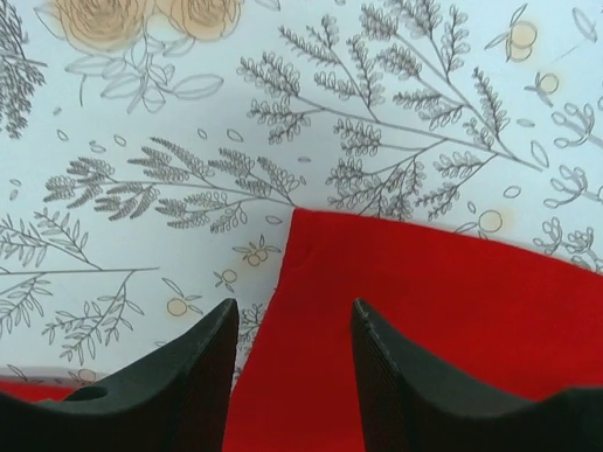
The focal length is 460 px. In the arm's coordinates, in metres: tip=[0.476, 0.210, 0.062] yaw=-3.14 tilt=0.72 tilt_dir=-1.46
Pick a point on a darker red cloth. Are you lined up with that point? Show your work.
Darker red cloth: pixel (536, 326)
Going straight down, the gripper lands at: (303, 281)
Error right in the picture ≈ 0.096 m
Error up in the picture ≈ -0.017 m
Picture right, in the arm's axes = (cos(yaw), sin(yaw)) = (cos(-3.14), sin(-3.14)) = (-1.000, -0.002)
Picture up, in the arm's axes = (-sin(yaw), cos(yaw)) = (0.002, -1.000)
Move = error right × picture right + error up × picture up = 0.096 × (-1.000, -0.002) + (-0.017) × (0.002, -1.000) = (-0.096, 0.017) m
Target = tip + move = (0.476, 0.210) + (-0.096, 0.017) = (0.380, 0.227) m
Length of the move = √((-0.096)² + 0.017²) = 0.097 m
Lined up (within 0.02 m)? 0.097 ≥ 0.02, so no
